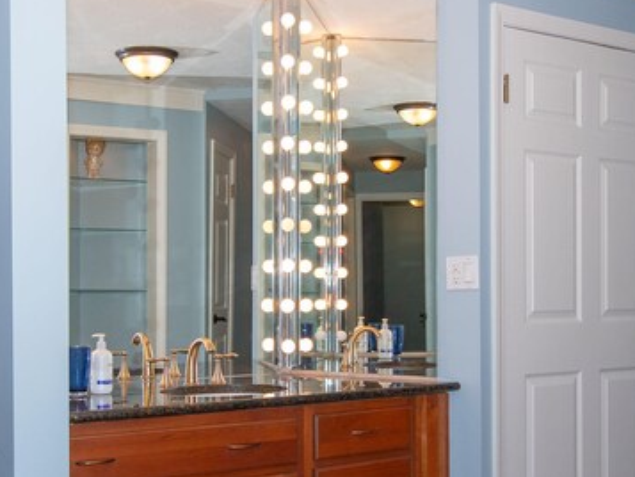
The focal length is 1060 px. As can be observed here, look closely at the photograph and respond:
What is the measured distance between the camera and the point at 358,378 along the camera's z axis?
3514 mm

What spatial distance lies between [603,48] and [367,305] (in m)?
1.22

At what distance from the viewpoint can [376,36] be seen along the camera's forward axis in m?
3.70

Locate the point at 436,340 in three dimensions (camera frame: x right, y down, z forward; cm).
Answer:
(39, 34, 349)

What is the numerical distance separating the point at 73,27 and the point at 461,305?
1.48 m

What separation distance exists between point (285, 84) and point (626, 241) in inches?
52.7

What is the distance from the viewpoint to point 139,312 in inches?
126

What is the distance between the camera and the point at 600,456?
12.2 feet

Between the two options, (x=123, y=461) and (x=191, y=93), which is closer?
(x=123, y=461)

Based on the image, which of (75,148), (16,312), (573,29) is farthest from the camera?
(573,29)

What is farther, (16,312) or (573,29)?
(573,29)

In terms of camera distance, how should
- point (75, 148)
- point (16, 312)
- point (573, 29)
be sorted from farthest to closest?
point (573, 29)
point (75, 148)
point (16, 312)

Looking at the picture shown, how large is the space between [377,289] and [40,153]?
5.26ft

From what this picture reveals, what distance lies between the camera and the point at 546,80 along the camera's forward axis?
3.60 meters

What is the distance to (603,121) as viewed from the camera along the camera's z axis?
12.4ft

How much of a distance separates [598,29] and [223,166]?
54.6 inches

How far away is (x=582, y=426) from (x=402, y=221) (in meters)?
0.94

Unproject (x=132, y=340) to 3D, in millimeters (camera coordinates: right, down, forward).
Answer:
(-561, 310, 3178)

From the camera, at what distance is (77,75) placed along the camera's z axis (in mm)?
3171

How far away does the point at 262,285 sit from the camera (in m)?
3.63

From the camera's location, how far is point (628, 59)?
12.7 feet

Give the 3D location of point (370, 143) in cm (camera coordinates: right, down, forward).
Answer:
(18, -33, 371)

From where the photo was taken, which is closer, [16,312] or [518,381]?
[16,312]
